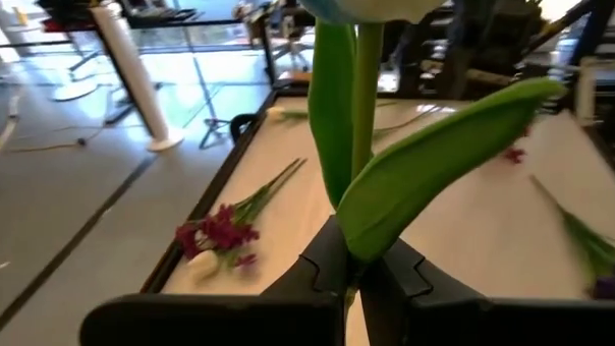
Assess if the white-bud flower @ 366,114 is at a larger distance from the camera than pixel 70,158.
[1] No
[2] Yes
[1]
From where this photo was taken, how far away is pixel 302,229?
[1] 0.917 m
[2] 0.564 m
[2]
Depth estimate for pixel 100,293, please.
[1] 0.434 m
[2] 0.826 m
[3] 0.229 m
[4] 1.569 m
[4]
